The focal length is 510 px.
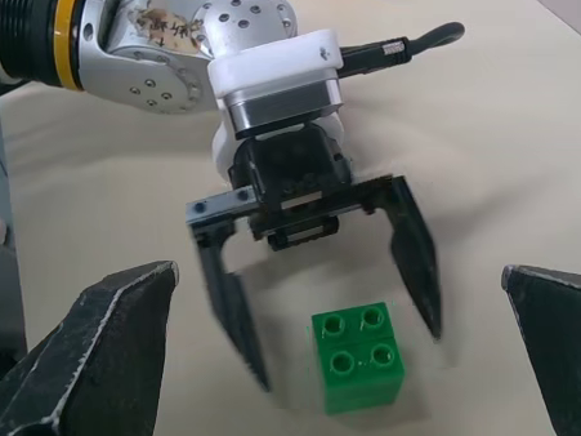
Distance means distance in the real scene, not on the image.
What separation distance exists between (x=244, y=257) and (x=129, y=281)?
0.188 meters

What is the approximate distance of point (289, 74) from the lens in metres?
0.208

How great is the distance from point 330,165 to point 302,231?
3.8 cm

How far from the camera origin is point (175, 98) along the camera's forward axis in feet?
0.920

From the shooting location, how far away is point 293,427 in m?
0.218

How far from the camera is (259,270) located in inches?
10.42

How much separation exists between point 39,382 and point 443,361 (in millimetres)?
202

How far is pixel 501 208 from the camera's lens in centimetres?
27.8

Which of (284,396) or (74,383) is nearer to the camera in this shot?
(74,383)

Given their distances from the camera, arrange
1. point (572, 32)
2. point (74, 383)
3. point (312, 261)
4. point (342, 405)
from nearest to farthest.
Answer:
point (74, 383) → point (342, 405) → point (312, 261) → point (572, 32)

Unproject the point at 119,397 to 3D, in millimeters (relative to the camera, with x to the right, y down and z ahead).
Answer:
(-23, 25, 71)

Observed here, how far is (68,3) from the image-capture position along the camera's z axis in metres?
0.257

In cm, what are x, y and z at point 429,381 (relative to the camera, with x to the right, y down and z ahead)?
(6.2, 7.3, 22.7)

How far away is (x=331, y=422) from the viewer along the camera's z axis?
8.62 inches

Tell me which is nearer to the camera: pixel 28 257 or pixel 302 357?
pixel 302 357

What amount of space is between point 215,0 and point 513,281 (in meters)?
0.211

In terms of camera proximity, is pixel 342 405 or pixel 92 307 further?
pixel 342 405

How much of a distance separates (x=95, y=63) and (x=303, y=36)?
117 mm

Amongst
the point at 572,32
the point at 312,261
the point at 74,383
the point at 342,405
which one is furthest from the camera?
the point at 572,32

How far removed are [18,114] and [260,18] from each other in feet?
0.643

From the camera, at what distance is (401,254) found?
229mm

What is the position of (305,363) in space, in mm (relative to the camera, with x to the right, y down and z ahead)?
(7, 66, 234)

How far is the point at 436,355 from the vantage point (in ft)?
0.764
